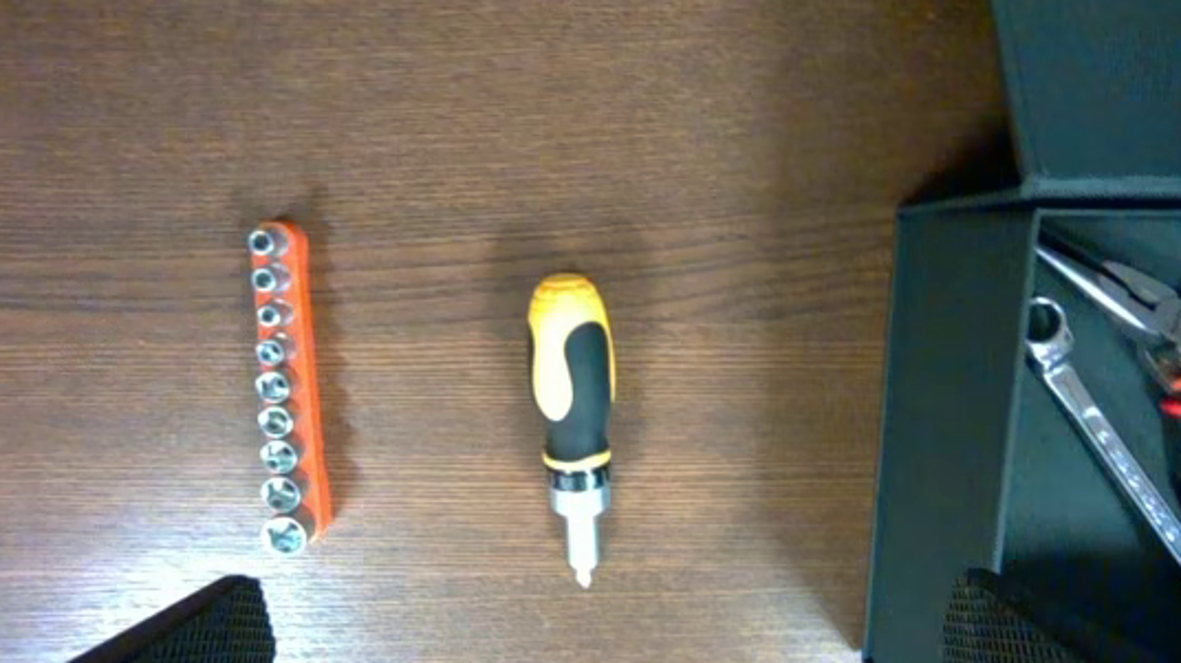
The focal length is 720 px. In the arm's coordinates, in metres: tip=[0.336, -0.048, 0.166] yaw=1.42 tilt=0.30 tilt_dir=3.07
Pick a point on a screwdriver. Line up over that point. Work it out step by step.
Screwdriver: at (573, 349)
Spot straight below the gripper: (621, 375)
Offset right in the picture ≈ -0.016 m
Offset up in the picture ≈ 0.014 m
Picture right, in the arm's axes = (cos(yaw), sin(yaw)) = (cos(1.42), sin(1.42)) = (0.150, 0.989)
Picture up, in the arm's axes = (-sin(yaw), cos(yaw)) = (-0.989, 0.150)
Move = offset right * picture right + offset up * picture up = -0.016 * (0.150, 0.989) + 0.014 * (-0.989, 0.150) = (-0.016, -0.014) m
Target = tip + move = (0.336, -0.048) + (-0.016, -0.014) = (0.320, -0.062) m
Length of the move = sqrt((-0.016)^2 + (-0.014)^2) = 0.021 m
Lined up before the move (within 0.02 m)? 0.021 >= 0.02, so no
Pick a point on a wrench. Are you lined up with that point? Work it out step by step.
Wrench: at (1047, 331)
Spot straight below the gripper: (621, 375)
Offset right in the picture ≈ 0.152 m
Offset up in the picture ≈ 0.021 m
Picture right, in the arm's axes = (cos(yaw), sin(yaw)) = (cos(1.42), sin(1.42)) = (0.150, 0.989)
Picture up, in the arm's axes = (-sin(yaw), cos(yaw)) = (-0.989, 0.150)
Move = offset right * picture right + offset up * picture up = 0.152 * (0.150, 0.989) + 0.021 * (-0.989, 0.150) = (0.002, 0.153) m
Target = tip + move = (0.336, -0.048) + (0.002, 0.153) = (0.338, 0.105) m
Length of the move = sqrt(0.002^2 + 0.153^2) = 0.153 m
Lined up (within 0.02 m)? 0.153 >= 0.02, so no
